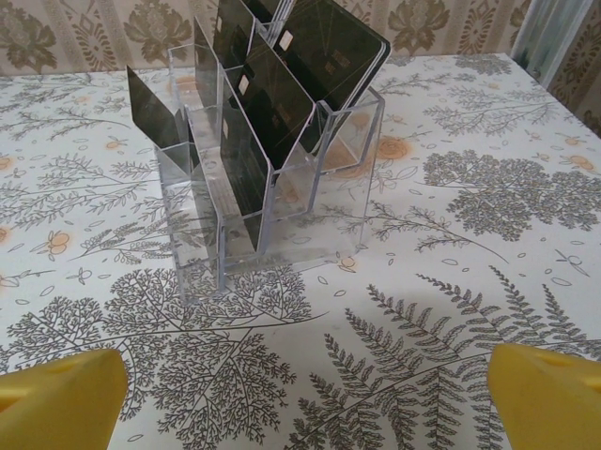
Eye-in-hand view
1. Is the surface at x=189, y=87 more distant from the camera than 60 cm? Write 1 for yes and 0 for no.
0
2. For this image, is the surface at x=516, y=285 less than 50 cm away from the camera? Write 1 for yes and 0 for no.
1
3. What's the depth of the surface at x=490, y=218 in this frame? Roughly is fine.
approximately 24 cm
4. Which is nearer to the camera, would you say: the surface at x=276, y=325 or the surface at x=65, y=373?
the surface at x=65, y=373
